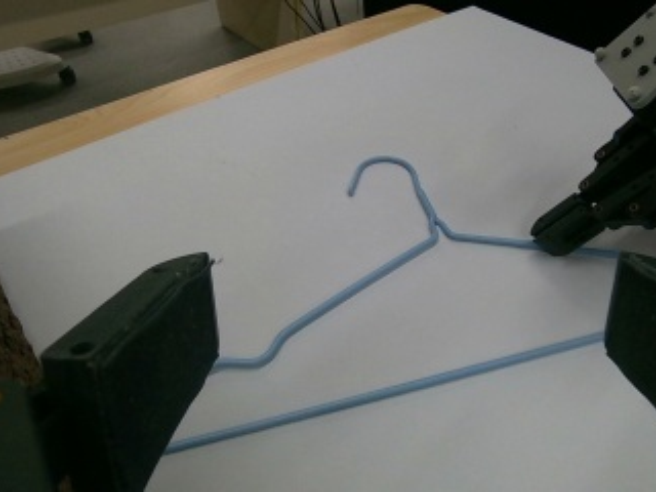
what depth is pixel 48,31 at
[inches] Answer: 46.7 inches
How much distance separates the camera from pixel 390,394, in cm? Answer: 23.4 centimetres
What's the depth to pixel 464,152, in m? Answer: 0.376 metres
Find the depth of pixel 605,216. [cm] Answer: 25.3 centimetres
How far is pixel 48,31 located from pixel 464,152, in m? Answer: 1.247 metres
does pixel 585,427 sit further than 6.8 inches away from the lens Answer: yes
